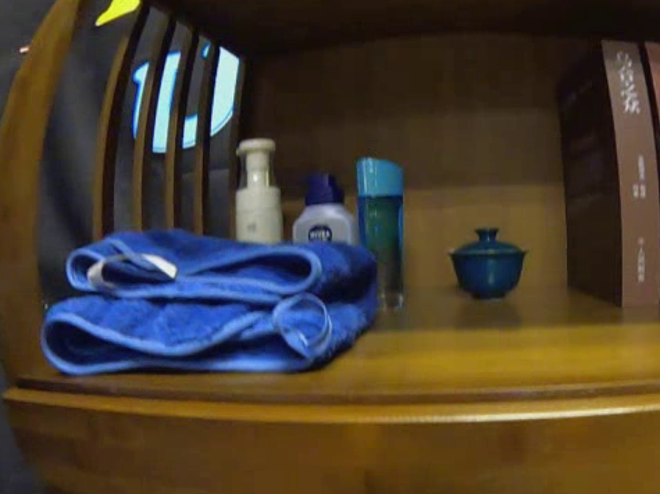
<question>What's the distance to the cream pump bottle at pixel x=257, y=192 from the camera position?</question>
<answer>16.6 inches</answer>
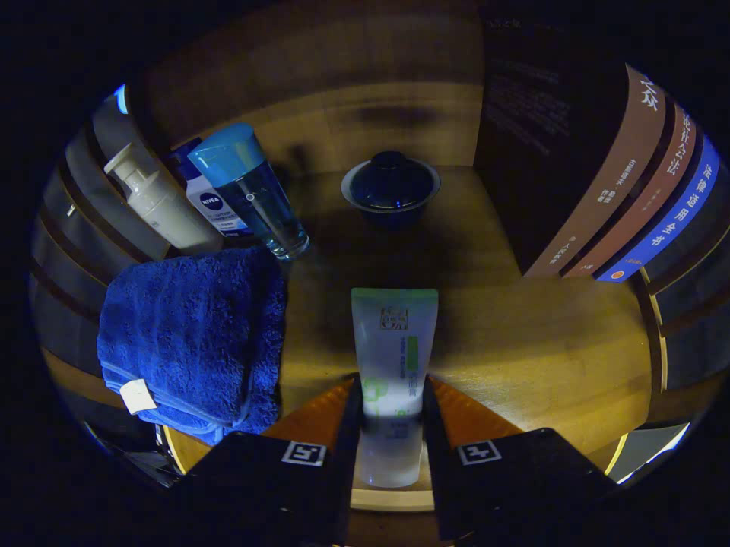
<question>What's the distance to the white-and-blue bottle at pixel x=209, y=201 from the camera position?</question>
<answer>7.1 inches</answer>
